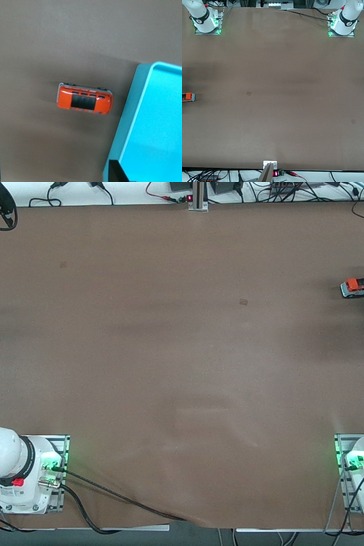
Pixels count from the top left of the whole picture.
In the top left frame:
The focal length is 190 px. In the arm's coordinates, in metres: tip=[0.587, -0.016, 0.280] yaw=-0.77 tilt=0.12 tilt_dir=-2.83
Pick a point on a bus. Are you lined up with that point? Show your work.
Bus: at (85, 100)
Where the gripper would land: (67, 102)
Error right in the image ≈ 0.035 m
Error up in the image ≈ 0.005 m
Image right, in the arm's axes = (cos(yaw), sin(yaw)) = (cos(-0.77), sin(-0.77)) = (0.718, -0.696)
Image up, in the arm's axes = (-sin(yaw), cos(yaw)) = (0.696, 0.718)
Move = error right × image right + error up × image up = 0.035 × (0.718, -0.696) + 0.005 × (0.696, 0.718) = (0.029, -0.021) m
Goal = tip + move = (0.587, -0.016) + (0.029, -0.021) = (0.616, -0.037) m
Distance to move = √(0.029² + (-0.021)²) = 0.036 m
Lined up (within 0.02 m)? 0.036 ≥ 0.02, so no
